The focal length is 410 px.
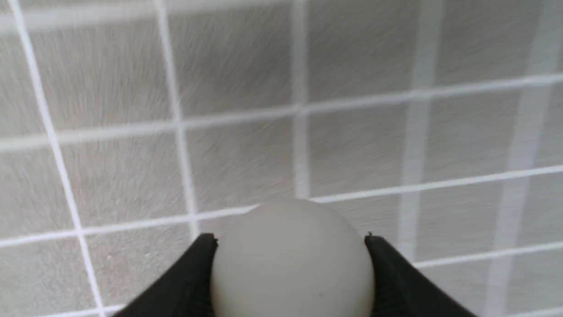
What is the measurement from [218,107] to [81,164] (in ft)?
0.179

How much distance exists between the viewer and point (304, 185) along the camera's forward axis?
0.162m

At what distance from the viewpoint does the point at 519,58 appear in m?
0.148

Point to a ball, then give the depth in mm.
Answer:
[292,268], 97 mm

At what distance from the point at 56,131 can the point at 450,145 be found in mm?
145

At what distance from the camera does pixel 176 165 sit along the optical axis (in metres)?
0.154

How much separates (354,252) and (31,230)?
12.8cm

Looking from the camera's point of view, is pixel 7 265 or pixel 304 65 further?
pixel 7 265

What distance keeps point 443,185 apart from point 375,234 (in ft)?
0.111

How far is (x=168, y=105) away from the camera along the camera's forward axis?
0.475ft

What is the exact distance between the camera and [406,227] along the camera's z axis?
0.174 m

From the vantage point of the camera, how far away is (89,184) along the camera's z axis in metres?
0.154

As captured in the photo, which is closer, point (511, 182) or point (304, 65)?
point (304, 65)

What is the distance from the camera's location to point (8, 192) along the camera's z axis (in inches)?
6.02

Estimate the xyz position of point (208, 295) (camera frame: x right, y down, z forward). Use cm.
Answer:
(-1.7, 3.3, 9.8)

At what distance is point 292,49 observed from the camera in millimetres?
140

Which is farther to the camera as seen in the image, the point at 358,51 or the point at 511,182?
the point at 511,182

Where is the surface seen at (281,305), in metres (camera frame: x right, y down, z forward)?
(0.000, 0.034, 0.094)
